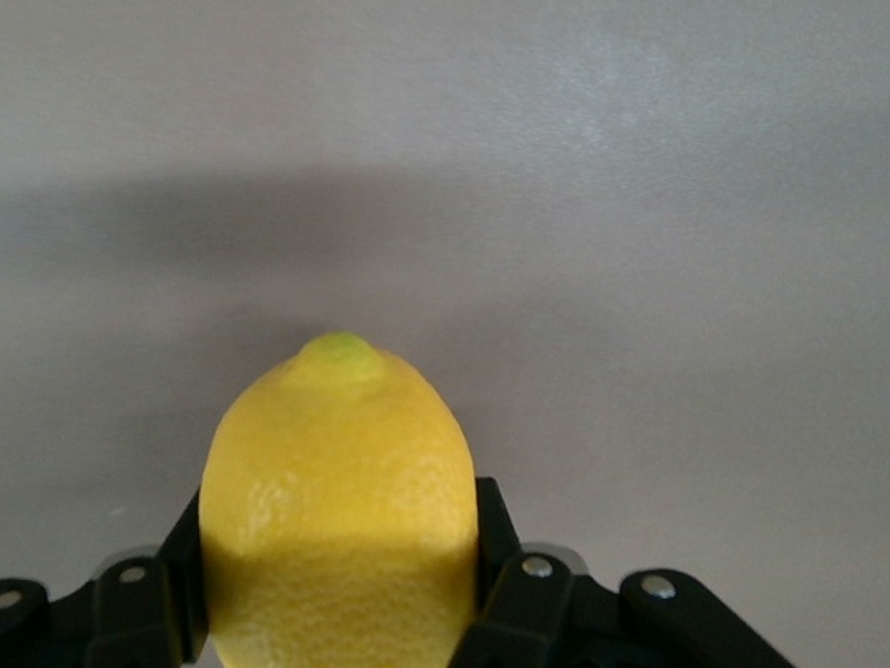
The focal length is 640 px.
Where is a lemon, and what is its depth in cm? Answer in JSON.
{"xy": [338, 493], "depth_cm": 11.6}
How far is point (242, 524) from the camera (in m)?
0.118
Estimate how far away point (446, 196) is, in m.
0.194
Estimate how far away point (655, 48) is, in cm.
18.6
